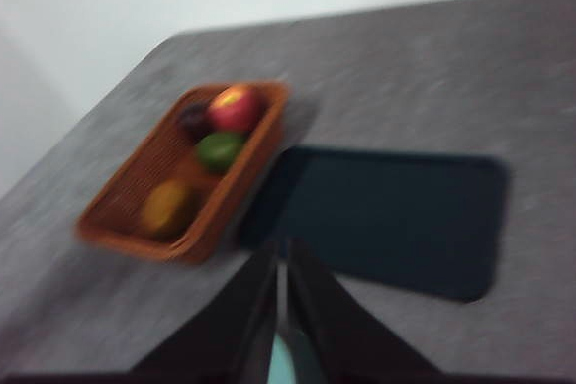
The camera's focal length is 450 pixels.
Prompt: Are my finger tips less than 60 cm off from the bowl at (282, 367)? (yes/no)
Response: Yes

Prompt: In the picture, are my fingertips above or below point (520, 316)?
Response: Above

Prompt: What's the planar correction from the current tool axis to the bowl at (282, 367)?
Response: Right by 0.1 cm, down by 21.3 cm

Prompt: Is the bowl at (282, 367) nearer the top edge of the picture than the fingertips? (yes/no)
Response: No

